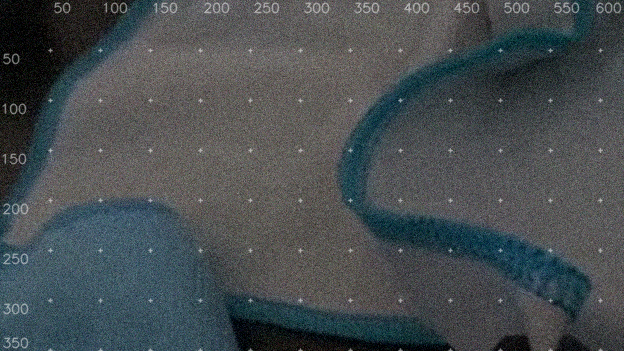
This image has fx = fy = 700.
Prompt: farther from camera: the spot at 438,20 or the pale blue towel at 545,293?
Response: The spot at 438,20.

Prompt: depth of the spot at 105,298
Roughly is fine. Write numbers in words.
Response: Nineteen centimetres.

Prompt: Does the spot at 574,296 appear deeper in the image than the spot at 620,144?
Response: No.

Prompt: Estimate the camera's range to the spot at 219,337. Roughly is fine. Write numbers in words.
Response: Seventeen centimetres.

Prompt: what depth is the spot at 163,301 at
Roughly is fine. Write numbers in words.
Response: Eighteen centimetres.

